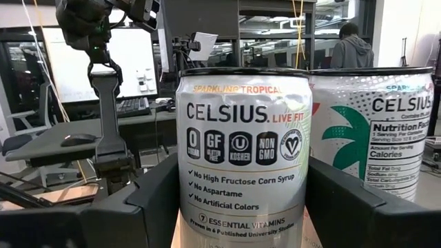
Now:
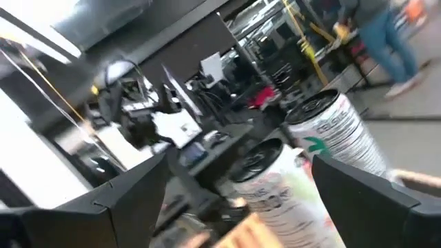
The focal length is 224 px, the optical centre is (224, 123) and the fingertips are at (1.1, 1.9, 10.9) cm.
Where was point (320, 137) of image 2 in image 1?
[366, 117]
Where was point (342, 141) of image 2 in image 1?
[395, 145]
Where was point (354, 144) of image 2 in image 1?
[408, 161]
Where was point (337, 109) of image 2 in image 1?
[425, 86]
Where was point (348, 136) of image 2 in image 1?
[409, 143]
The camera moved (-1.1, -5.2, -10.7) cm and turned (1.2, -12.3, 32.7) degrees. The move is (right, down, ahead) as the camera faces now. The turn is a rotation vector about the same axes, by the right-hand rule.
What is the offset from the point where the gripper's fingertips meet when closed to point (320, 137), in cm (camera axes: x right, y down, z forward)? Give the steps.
Match in image 1: (366, 117)
Lens distortion: small
Without the rotation = (366, 117) rotated by (-1.2, 12.3, -32.7) degrees = (411, 17)
Disparity in y = 17 - 137 = -120 px
Pixels from centre = 17 - 123 = -106 px
Depth = (focal length * move down - pixels from centre * move ahead) / disparity = (224 * (-5.2) - (-106) * (-10.7)) / (-120) = (-1164.8 - 1134.2) / (-120) = -2299 / (-120) = 19.2 cm
Right of the camera = (x - centre x) * depth / focal length = (320 - 224) * 19.2 / 224 = 8.2 cm
Down from the camera = (y - centre y) * depth / focal length = (137 - 123) * 19.2 / 224 = 1.2 cm
Offset = (right, down, depth) - fingertips = (8.2, 1.2, 19.2) - (1.1, 1.9, 10.9) = (7.1, -0.7, 8.3) cm
Between the fingers? no
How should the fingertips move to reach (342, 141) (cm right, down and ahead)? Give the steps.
Match in image 1: (395, 145)
Lens distortion: small
Without the rotation = (395, 145) rotated by (-1.2, 12.3, -32.7) degrees = (466, 23)
Disparity in x = 466 - 342 = 124 px
Pixels from centre = 466 - 224 = 242 px
Depth = (focal length * move right - pixels from centre * move ahead) / disparity = (224 * (-1.1) - 242 * (-10.7)) / 124 = (-246.4 - (-2589.4)) / 124 = 2343 / 124 = 18.9 cm
Right of the camera = (x - centre x) * depth / focal length = (342 - 224) * 18.9 / 224 = 10.0 cm
Down from the camera = (y - centre y) * depth / focal length = (141 - 123) * 18.9 / 224 = 1.5 cm
Offset = (right, down, depth) - fingertips = (10.0, 1.5, 18.9) - (1.1, 1.9, 10.9) = (8.9, -0.4, 8.0) cm
Between the fingers? no
